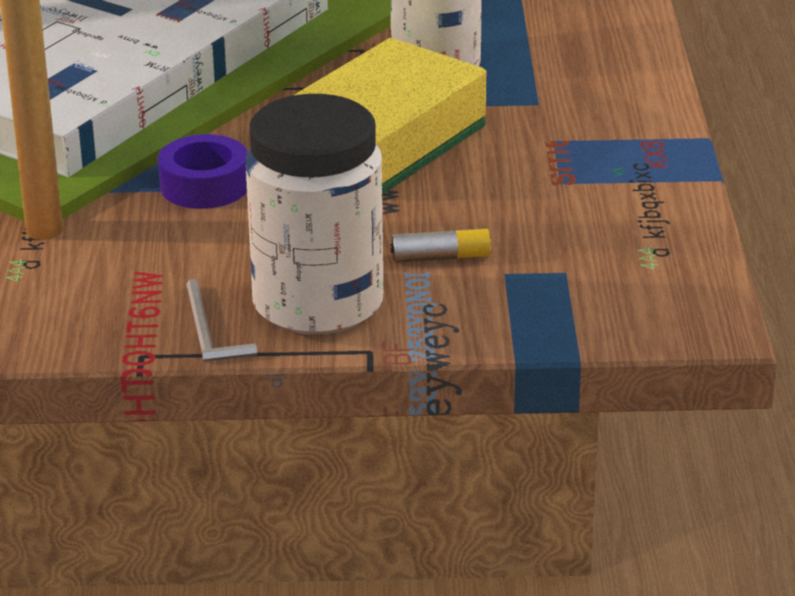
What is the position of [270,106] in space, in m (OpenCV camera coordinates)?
(-0.061, -0.092, 1.091)

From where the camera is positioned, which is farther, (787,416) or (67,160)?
(787,416)

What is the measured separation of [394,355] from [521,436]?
0.943 metres

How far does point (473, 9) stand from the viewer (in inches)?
51.78

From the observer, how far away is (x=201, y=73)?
51.51 inches

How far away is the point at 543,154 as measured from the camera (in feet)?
4.148

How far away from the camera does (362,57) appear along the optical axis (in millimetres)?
1285

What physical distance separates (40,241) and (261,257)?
0.153 metres

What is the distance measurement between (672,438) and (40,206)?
4.021ft

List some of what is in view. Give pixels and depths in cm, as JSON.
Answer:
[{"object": "battery", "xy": [440, 245], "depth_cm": 116.2}]

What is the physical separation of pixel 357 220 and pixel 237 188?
15.8 cm

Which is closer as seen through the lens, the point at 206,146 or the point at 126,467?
the point at 206,146

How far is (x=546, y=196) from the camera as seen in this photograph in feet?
4.018

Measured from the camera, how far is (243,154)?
122.8 centimetres

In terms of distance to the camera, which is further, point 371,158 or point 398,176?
point 398,176

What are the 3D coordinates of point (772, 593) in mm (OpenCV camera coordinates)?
(347, 273, 2095)

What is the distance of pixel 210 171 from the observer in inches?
47.71

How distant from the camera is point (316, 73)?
1349 mm
